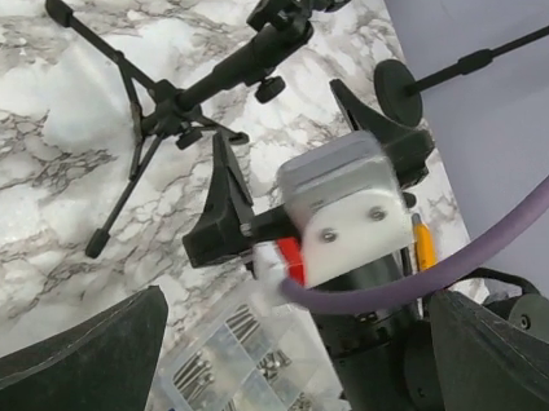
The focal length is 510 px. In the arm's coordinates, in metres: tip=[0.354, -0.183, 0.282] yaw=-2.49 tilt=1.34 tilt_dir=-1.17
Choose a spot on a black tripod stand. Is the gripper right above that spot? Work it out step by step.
Black tripod stand: at (280, 20)
Spot straight below the gripper: (9, 370)
Offset right in the image ≈ 0.045 m
Offset up in the image ≈ 0.182 m
Image right, in the arm's axes = (cos(yaw), sin(yaw)) = (cos(-2.49), sin(-2.49)) = (-0.795, -0.606)
Image up, in the arm's axes = (-sin(yaw), cos(yaw)) = (0.606, -0.795)
Move = offset right × image right + offset up × image up = 0.045 × (-0.795, -0.606) + 0.182 × (0.606, -0.795) = (0.075, -0.172) m
Target = tip + move = (0.354, -0.183) + (0.075, -0.172) = (0.429, -0.355) m
Length of the move = √(0.075² + (-0.172)²) = 0.188 m
Lined up (within 0.02 m)? 0.188 ≥ 0.02, so no
